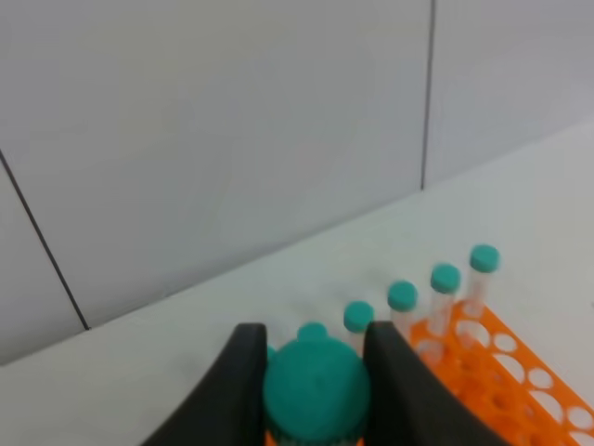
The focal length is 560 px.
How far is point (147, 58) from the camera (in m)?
0.422
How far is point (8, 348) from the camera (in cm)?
51.7
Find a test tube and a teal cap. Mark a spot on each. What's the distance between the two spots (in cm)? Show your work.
Test tube: pixel (403, 293), depth ≈ 38.8 cm
Teal cap: pixel (484, 255), depth ≈ 41.8 cm
Difference across the image ≈ 6.9 cm
Depth difference = 41.8 - 38.8 = 3.0 cm
Distance = sqrt(difference across the image^2 + depth difference^2) = sqrt(6.9^2 + 3.0^2) = 7.5 cm
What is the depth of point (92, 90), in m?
0.417
